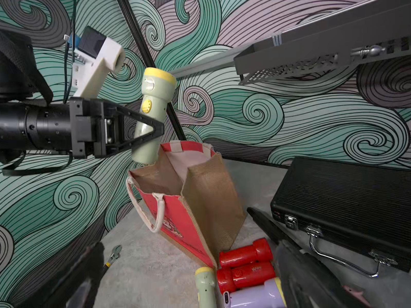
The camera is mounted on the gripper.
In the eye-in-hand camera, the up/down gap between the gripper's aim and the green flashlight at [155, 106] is 3.3 centimetres up.
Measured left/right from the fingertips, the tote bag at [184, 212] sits 0.3 centimetres to the left.
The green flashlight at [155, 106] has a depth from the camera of 24.2 centimetres.
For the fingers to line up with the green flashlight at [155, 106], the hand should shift 4.5 centimetres to the left.
